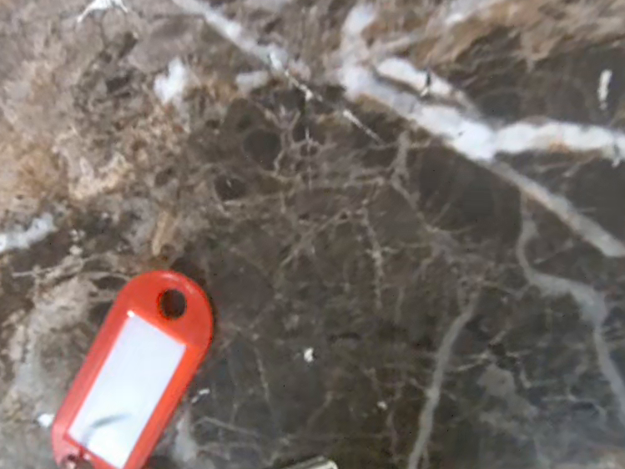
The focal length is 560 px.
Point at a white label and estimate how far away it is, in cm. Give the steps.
Pixel: (146, 354)
Opposite edges: (93, 455), (159, 329)
Apparent size = sqrt((159 - 93)^2 + (455 - 329)^2) = 142 px
True size ≈ 3.0 cm
Distance from the camera = focal length * true size / apparent size = 560 * 3.0 / 142 = 11.8 cm
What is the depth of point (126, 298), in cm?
12.1
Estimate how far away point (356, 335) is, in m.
0.112
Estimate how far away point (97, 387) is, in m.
0.121
